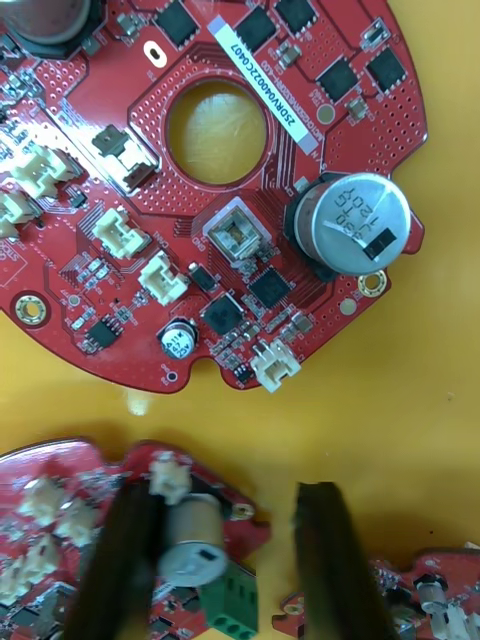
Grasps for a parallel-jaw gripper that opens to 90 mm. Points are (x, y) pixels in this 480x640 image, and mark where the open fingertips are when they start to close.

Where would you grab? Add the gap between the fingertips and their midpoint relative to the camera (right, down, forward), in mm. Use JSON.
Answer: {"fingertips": [[319, 324], [352, 117]], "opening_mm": 38, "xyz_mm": [20, -16, 73]}

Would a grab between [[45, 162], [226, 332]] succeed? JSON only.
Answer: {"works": false, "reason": "blocked"}

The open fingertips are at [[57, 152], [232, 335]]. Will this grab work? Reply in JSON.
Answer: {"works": false, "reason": "blocked"}

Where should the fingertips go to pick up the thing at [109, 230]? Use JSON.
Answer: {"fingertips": [[90, 302], [202, 202]]}

